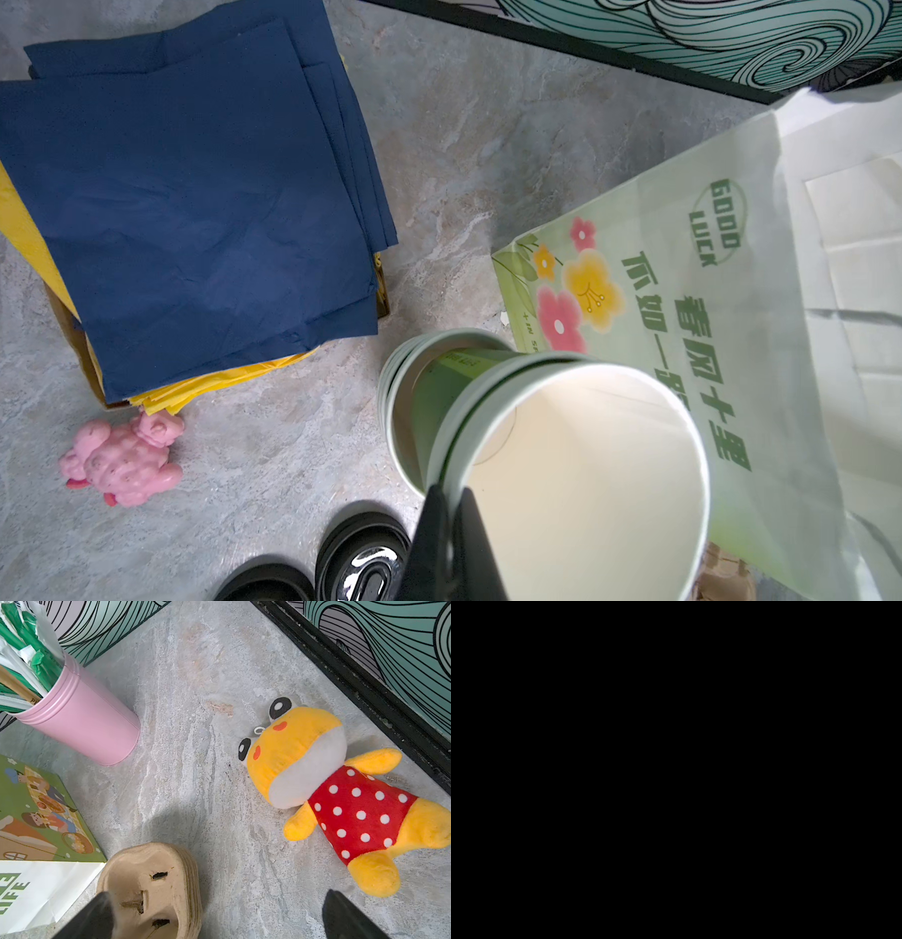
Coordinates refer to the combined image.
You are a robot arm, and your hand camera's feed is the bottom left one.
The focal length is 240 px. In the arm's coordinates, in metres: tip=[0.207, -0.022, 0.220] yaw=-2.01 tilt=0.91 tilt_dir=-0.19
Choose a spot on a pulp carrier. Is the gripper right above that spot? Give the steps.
Pulp carrier: at (157, 902)
Where the gripper would land: (271, 886)
Error right in the picture: about -0.127 m
Error up in the picture: about -0.014 m
Picture right, in the arm's axes = (cos(yaw), sin(yaw)) = (cos(-2.01), sin(-2.01)) = (-0.425, -0.905)
Picture up, in the arm's axes = (-sin(yaw), cos(yaw)) = (0.905, -0.425)
Move = error right * picture right + error up * picture up = -0.127 * (-0.425, -0.905) + (-0.014) * (0.905, -0.425) = (0.041, 0.121) m
Target = tip + move = (0.207, -0.022) + (0.041, 0.121) = (0.248, 0.099) m
Length of the move = sqrt(0.041^2 + 0.121^2) = 0.128 m
Lined up (within 0.02 m)? 0.128 >= 0.02, so no
